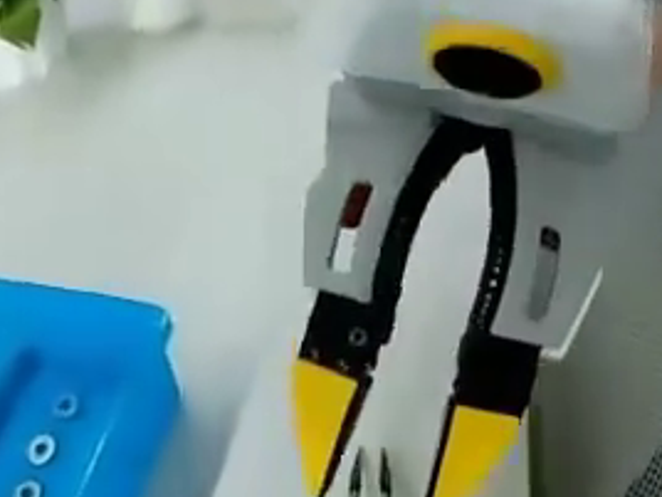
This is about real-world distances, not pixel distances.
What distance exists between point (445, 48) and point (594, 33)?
2.7 cm

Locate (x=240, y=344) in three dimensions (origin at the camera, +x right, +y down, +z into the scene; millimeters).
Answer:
(-47, 49, 262)

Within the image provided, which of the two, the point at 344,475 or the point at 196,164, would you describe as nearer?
the point at 344,475

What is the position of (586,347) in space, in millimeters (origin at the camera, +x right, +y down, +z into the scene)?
(142, 51, 261)

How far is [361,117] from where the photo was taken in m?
0.148

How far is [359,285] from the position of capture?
0.150 m

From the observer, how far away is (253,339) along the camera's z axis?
264 millimetres

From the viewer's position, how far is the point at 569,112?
10.4 cm

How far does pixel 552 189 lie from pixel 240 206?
250 mm

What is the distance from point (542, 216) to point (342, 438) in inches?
3.54

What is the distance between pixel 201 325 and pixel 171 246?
75 millimetres

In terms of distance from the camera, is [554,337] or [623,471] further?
[623,471]

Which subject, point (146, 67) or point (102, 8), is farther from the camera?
point (102, 8)

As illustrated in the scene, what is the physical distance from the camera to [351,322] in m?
0.150

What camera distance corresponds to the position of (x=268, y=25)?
688 mm

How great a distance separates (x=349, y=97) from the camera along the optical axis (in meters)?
0.147

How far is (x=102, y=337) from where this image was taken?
0.226 meters

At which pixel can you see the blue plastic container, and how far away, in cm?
(107, 349), 23.1 cm
